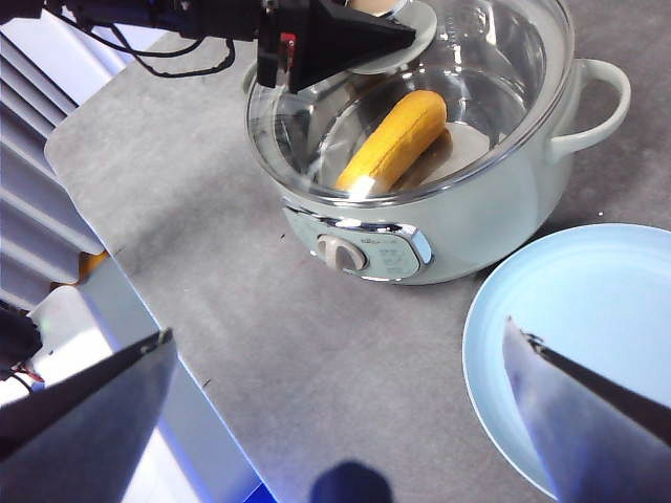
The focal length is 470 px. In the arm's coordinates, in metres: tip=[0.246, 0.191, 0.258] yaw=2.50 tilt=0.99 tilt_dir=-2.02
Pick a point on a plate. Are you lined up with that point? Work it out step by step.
Plate: pixel (588, 287)
Going straight down, the gripper lands at: (440, 479)
Gap right in the picture ≈ 0.125 m
Gap up in the picture ≈ 0.123 m
Picture right, in the arm's axes = (cos(yaw), sin(yaw)) = (cos(2.50), sin(2.50)) = (-0.801, 0.598)
Picture up, in the arm's axes = (-sin(yaw), cos(yaw)) = (-0.598, -0.801)
Move = gap right × picture right + gap up × picture up = 0.125 × (-0.801, 0.598) + 0.123 × (-0.598, -0.801) = (-0.174, -0.024) m
Goal = tip + move = (0.246, 0.191) + (-0.174, -0.024) = (0.072, 0.167) m
Distance to move = √((-0.174)² + (-0.024)²) = 0.176 m
Lined up (within 0.02 m)? 0.176 ≥ 0.02, so no
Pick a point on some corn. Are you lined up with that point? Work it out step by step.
Corn: pixel (417, 117)
Going straight down, the gripper lands at: (440, 479)
Gap right in the picture ≈ 0.019 m (as if seen from straight overhead; perspective puts the point's pixel left of the landing spot)
Gap up in the picture ≈ 0.248 m
Picture right, in the arm's axes = (cos(yaw), sin(yaw)) = (cos(2.50), sin(2.50)) = (-0.801, 0.598)
Picture up, in the arm's axes = (-sin(yaw), cos(yaw)) = (-0.598, -0.801)
Move = gap right × picture right + gap up × picture up = 0.019 × (-0.801, 0.598) + 0.248 × (-0.598, -0.801) = (-0.164, -0.187) m
Goal = tip + move = (0.246, 0.191) + (-0.164, -0.187) = (0.082, 0.004) m
Distance to move = √((-0.164)² + (-0.187)²) = 0.249 m
Lined up (within 0.02 m)? 0.249 ≥ 0.02, so no
